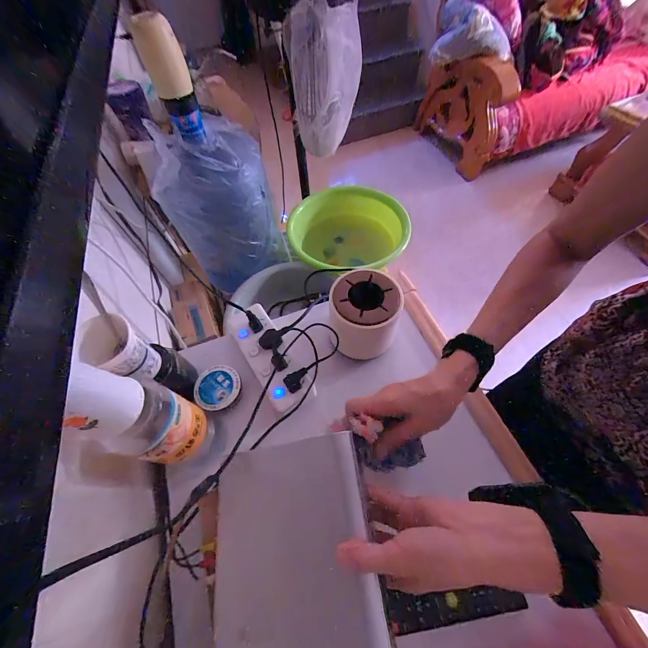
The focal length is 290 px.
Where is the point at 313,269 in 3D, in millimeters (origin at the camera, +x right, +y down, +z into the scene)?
(-33, -163, 857)

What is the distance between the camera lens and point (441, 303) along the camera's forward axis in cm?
221.7

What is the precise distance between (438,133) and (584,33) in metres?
0.909

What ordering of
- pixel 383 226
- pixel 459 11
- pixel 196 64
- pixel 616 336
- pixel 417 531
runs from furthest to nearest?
1. pixel 459 11
2. pixel 383 226
3. pixel 196 64
4. pixel 616 336
5. pixel 417 531

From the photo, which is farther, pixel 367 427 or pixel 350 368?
pixel 350 368

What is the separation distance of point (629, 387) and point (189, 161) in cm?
80.7

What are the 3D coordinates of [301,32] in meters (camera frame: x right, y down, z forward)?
(-0.039, -0.511, 0.510)

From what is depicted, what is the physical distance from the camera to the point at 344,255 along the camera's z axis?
3.363 ft

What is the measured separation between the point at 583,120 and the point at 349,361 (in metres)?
2.545

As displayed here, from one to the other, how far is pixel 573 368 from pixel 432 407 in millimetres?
312

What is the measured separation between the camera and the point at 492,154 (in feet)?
6.093

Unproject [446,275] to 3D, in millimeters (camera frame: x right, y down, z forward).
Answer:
(928, -365, 2215)

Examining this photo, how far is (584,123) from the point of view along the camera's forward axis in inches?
74.57

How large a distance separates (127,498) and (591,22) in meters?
2.887

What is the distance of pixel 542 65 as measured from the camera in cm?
164.1

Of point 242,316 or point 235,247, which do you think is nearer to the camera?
point 242,316

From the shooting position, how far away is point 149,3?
0.484 meters

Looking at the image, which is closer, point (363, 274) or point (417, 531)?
point (417, 531)

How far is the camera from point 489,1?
4.787 feet

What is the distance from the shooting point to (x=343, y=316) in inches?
15.78

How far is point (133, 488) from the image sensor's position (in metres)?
0.371

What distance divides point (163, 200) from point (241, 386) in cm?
44.6

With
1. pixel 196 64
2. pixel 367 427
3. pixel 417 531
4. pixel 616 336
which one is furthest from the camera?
pixel 196 64
